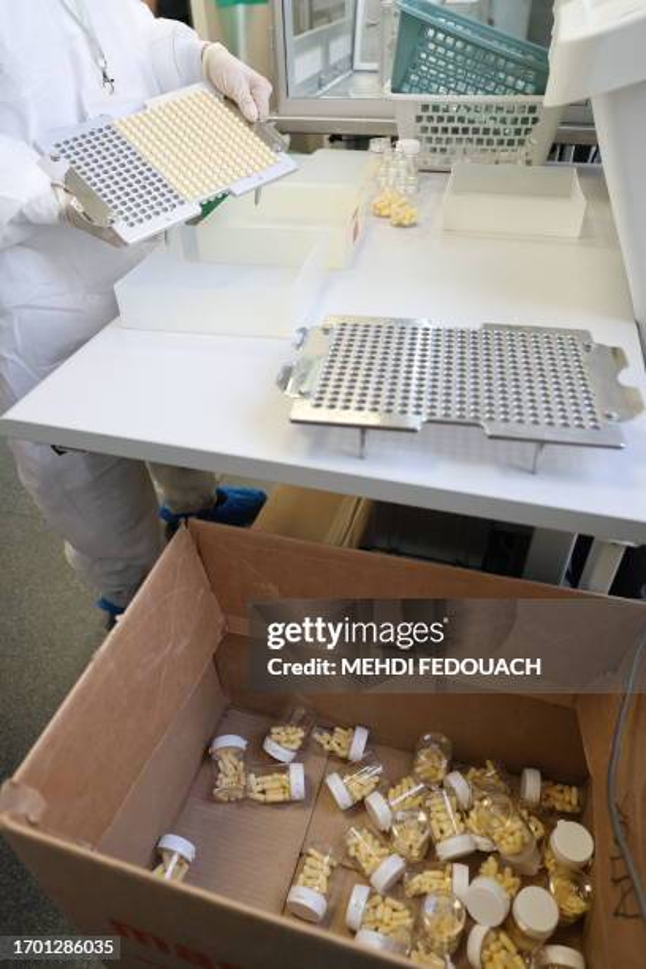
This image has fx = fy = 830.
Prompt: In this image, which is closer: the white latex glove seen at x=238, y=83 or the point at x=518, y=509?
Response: I'd say the point at x=518, y=509.

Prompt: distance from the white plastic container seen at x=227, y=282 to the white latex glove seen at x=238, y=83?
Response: Approximately 32.3 cm.

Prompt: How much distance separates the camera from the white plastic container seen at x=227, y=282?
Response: Close to 110.5 cm.

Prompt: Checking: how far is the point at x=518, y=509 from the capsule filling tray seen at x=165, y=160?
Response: Roughly 61.8 cm in a straight line.

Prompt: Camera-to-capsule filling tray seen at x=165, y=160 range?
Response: Roughly 103.2 cm.

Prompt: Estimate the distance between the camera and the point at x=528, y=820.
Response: It's 109.5 cm away.

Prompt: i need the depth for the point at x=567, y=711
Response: Roughly 104.2 cm from the viewpoint.

